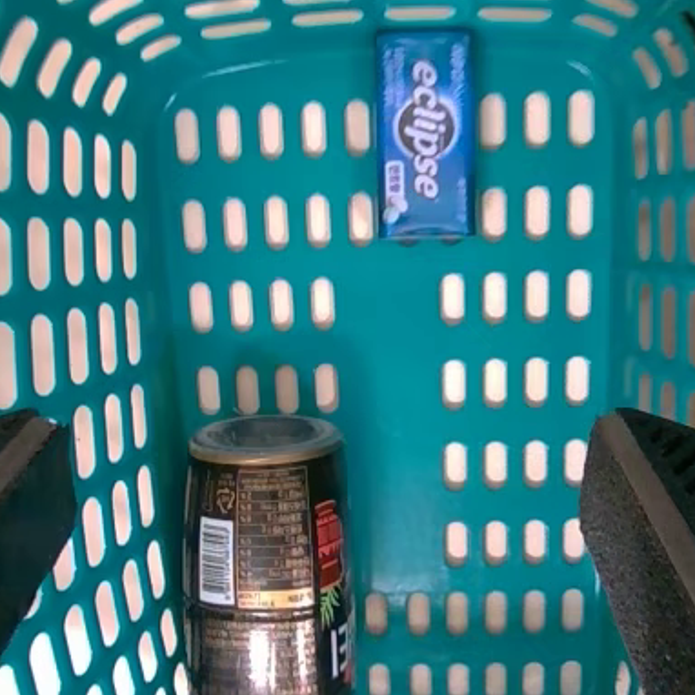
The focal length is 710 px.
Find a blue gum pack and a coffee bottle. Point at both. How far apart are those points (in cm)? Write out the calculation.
Blue gum pack: pixel (426, 135), depth ~ 26.9 cm
Coffee bottle: pixel (268, 586), depth ~ 26.2 cm
Gap in the image plane ~ 17.9 cm
Depth gap = 26.9 - 26.2 = 0.7 cm
Distance = sqrt(gap in the image plane**2 + depth gap**2) = sqrt(17.9**2 + 0.7**2) = 17.9 cm
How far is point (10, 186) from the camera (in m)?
0.209
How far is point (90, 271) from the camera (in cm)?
25.0
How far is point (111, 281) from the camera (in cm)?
26.4
